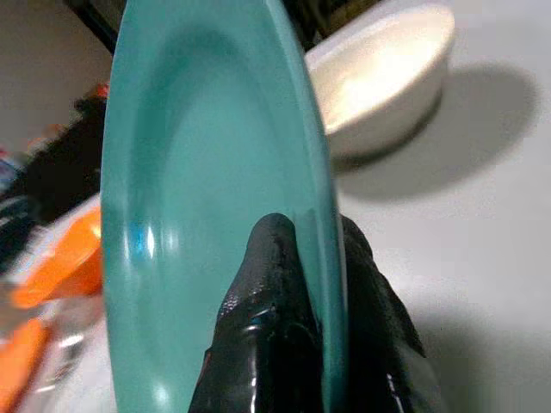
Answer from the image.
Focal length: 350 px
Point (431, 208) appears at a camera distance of 225 mm.
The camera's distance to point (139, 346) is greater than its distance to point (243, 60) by 98 mm.
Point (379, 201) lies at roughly 257 mm from the camera.
